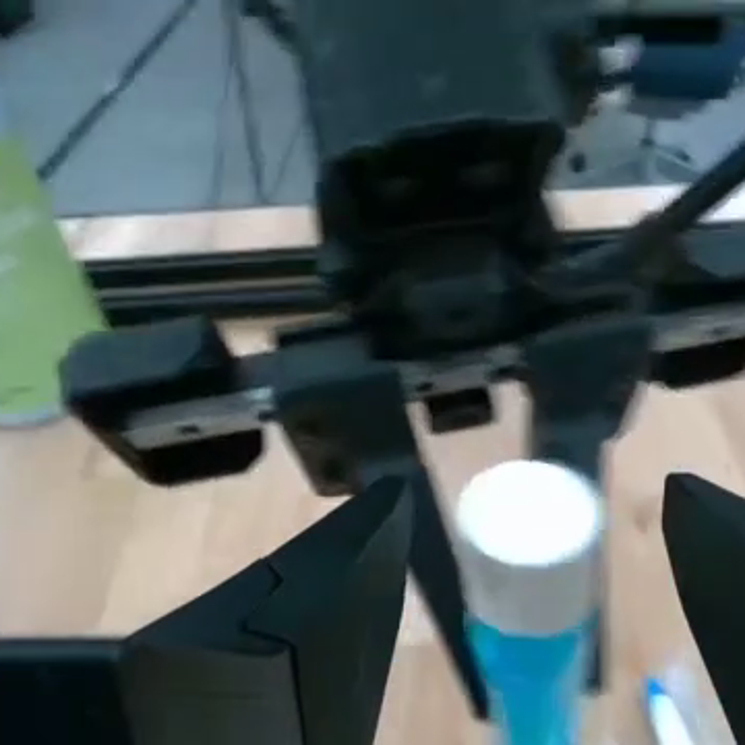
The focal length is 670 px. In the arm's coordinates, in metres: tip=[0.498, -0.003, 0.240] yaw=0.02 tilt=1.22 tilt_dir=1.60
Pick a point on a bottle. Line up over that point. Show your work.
Bottle: pixel (530, 570)
Where the gripper would land: (533, 495)
Error right in the picture ≈ -0.002 m
Error up in the picture ≈ -0.017 m
Picture right, in the arm's axes = (cos(yaw), sin(yaw)) = (cos(0.02), sin(0.02)) = (1.000, 0.020)
Picture up, in the arm's axes = (-sin(yaw), cos(yaw)) = (-0.020, 1.000)
Move = error right * picture right + error up * picture up = -0.002 * (1.000, 0.020) + (-0.017) * (-0.020, 1.000) = (-0.002, -0.017) m
Target = tip + move = (0.498, -0.003) + (-0.002, -0.017) = (0.496, -0.020) m
Distance to move = sqrt((-0.002)^2 + (-0.017)^2) = 0.017 m
Lined up before the move (within 0.02 m)? 0.017 < 0.02, so yes
